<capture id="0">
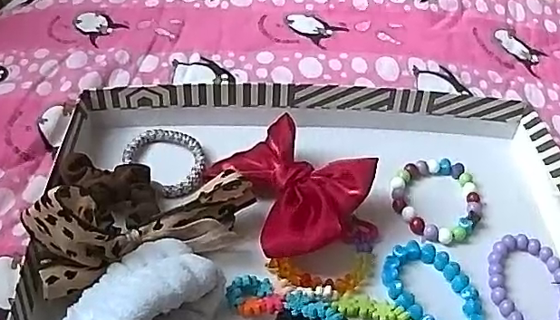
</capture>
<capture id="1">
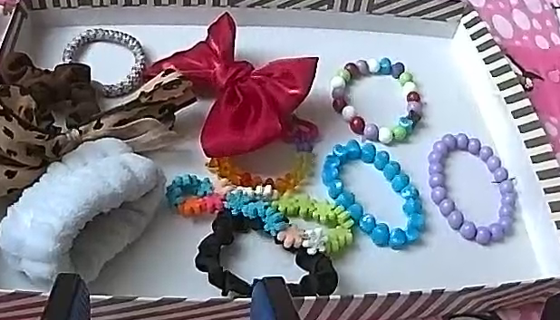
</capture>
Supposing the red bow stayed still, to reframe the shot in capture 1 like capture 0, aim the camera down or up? up
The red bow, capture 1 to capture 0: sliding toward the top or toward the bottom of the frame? toward the bottom
